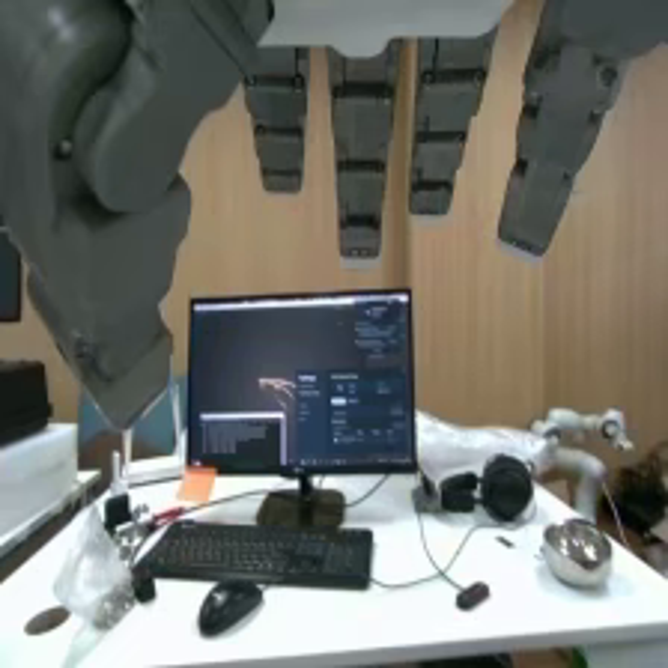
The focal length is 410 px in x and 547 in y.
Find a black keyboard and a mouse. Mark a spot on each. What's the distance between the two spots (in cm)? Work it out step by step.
Black keyboard: pixel (260, 553), depth ≈ 80.7 cm
Mouse: pixel (231, 606), depth ≈ 64.5 cm
Difference in the image plane ≈ 1.7 cm
Depth difference = 80.7 − 64.5 = 16.2 cm
Total distance = √(difference in the image plane² + depth difference²) = √(1.7² + 16.2²) = 16.3 cm
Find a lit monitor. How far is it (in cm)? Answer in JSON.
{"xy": [305, 374], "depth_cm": 99.0}
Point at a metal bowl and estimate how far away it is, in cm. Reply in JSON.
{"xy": [577, 553], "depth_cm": 72.0}
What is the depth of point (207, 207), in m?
2.826
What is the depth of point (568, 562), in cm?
71.0
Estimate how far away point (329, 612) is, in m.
0.666
